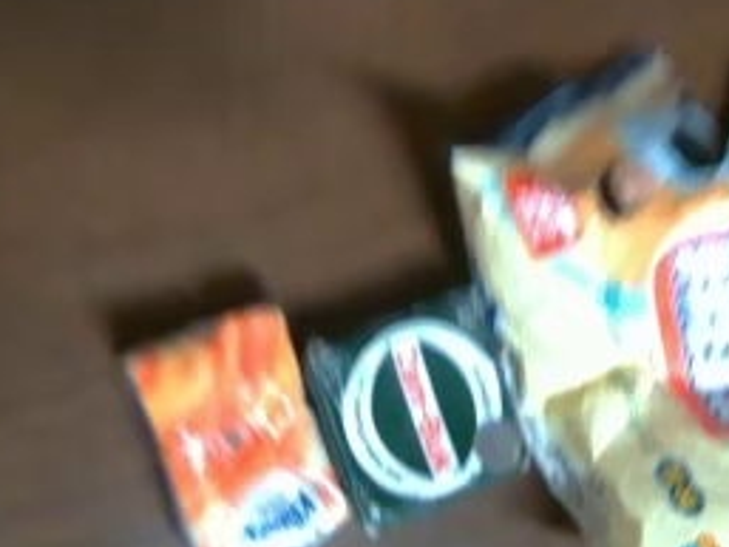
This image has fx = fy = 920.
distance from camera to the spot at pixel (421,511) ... 29.9 centimeters.
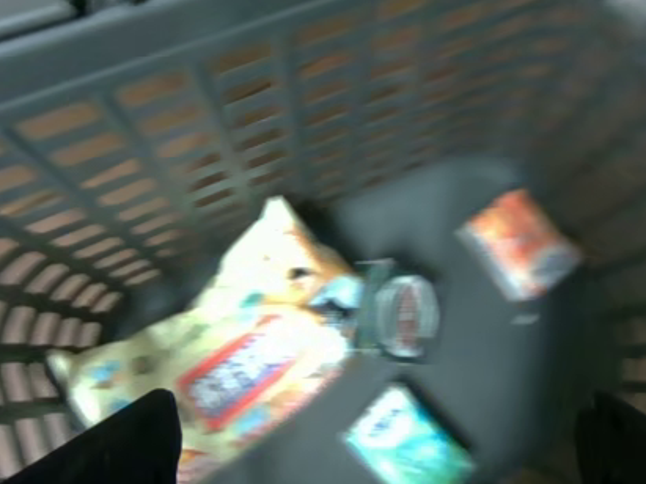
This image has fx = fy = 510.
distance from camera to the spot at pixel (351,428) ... 36.8 centimeters.
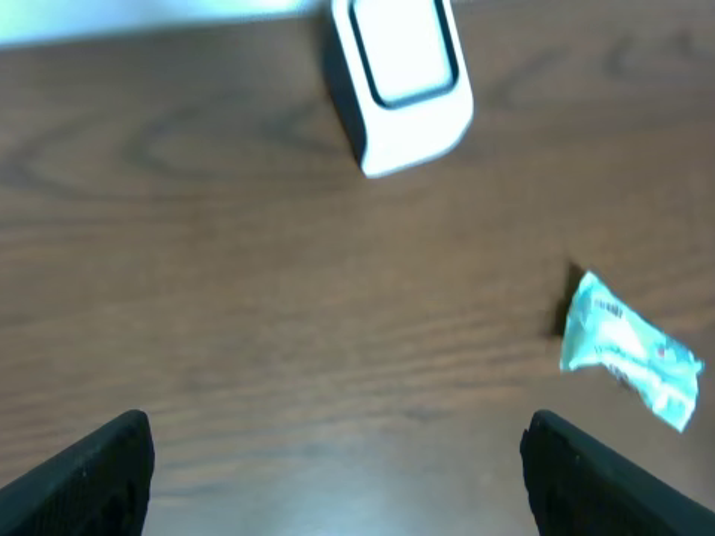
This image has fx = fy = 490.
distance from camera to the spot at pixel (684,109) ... 48.2 centimeters.
